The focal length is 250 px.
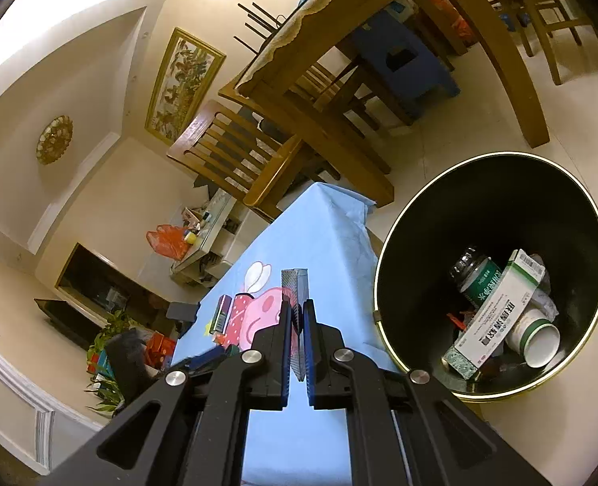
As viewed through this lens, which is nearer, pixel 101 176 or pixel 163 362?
pixel 163 362

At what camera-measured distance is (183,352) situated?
0.58 meters

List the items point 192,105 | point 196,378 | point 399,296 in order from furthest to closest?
point 192,105 > point 399,296 > point 196,378

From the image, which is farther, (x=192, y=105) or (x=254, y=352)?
(x=192, y=105)

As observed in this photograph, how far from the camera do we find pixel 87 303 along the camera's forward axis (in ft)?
9.20

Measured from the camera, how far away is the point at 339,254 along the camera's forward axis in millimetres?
292

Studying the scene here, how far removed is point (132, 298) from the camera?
326.1 centimetres

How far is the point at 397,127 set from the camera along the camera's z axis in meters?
1.29

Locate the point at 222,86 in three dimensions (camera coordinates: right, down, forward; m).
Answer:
(-0.855, -1.769, 2.273)

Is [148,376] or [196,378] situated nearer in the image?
[196,378]

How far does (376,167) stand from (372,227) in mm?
258

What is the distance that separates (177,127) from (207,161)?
8.207 feet

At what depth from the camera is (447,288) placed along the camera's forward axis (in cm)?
29.2

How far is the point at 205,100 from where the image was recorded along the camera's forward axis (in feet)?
8.14

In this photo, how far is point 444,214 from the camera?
26.2 cm

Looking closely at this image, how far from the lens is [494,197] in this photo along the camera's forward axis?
218 mm

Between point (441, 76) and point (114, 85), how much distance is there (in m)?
3.73

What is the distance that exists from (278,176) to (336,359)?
0.91 m

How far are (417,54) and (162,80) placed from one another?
2952 millimetres

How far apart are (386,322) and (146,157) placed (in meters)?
4.49

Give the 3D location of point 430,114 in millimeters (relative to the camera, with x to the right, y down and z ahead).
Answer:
(727, -714, 1086)

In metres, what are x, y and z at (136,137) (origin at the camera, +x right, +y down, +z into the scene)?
(-2.793, -1.829, 3.296)

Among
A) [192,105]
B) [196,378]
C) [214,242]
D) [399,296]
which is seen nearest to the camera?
[196,378]
